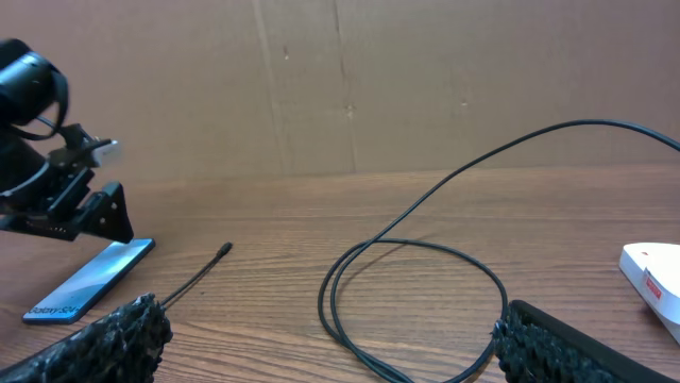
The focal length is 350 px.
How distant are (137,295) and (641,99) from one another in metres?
0.735

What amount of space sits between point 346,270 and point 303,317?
79 mm

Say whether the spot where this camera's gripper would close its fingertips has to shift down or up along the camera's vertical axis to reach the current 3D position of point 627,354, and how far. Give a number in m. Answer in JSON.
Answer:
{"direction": "down", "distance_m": 0.090}

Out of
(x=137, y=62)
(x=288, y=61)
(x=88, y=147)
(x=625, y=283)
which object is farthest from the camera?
(x=137, y=62)

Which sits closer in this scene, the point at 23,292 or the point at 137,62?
the point at 23,292

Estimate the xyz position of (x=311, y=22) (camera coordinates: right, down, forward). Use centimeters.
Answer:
(-4.1, -27.6, 56.8)

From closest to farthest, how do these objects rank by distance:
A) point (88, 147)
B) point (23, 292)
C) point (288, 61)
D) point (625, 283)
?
point (625, 283) → point (88, 147) → point (23, 292) → point (288, 61)

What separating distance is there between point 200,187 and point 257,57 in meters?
0.285

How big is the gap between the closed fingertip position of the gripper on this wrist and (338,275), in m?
0.302

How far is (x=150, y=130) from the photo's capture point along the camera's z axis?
0.745 m

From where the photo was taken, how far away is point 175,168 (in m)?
0.770

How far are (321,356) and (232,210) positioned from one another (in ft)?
1.156

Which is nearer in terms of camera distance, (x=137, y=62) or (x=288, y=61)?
(x=288, y=61)

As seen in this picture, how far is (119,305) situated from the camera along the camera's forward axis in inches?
16.02

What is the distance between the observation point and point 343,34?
0.562 m

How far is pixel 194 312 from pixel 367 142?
1.300ft

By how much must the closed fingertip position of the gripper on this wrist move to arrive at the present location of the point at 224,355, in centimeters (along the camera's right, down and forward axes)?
(-10.3, 11.8, 22.1)

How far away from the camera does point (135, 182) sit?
0.811m

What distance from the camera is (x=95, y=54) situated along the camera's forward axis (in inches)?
27.70

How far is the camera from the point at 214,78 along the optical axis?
2.148ft

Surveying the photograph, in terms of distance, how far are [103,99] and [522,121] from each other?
83.3cm

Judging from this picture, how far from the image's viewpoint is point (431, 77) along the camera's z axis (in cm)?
55.5

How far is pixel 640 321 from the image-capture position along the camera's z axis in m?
0.283

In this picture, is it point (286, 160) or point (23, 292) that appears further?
point (286, 160)

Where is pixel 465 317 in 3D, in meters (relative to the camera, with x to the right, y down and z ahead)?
(0.118, 0.117, 0.314)

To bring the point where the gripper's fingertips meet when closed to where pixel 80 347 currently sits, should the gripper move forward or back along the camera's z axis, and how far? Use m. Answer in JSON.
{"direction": "back", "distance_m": 0.030}

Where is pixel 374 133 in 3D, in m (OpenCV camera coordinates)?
(0.067, -0.101, 0.618)
